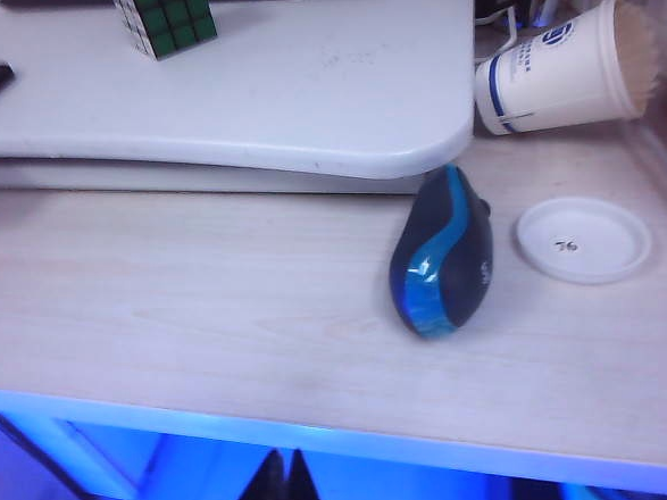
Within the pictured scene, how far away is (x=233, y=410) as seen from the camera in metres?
0.25

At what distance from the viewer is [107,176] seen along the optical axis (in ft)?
1.25

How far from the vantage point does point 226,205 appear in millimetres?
372

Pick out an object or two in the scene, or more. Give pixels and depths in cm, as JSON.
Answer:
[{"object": "rounded blue mouse", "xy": [442, 255], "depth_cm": 23.2}]

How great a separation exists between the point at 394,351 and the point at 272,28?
31.7cm

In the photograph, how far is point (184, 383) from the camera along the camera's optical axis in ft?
0.87

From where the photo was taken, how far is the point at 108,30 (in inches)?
19.64

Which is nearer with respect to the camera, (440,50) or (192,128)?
(192,128)

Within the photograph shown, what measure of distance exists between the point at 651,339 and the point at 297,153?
20.9 cm

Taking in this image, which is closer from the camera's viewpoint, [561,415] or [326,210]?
[561,415]

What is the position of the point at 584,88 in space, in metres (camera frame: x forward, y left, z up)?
(0.315, -0.153, 0.098)

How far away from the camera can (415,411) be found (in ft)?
0.77

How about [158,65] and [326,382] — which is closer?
[326,382]

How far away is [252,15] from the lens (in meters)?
0.48

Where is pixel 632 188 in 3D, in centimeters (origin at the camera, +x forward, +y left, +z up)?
(32.9, -19.0, 3.9)

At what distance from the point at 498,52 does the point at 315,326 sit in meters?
0.32

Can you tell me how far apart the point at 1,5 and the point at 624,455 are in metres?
0.72

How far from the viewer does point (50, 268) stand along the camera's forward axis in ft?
1.14
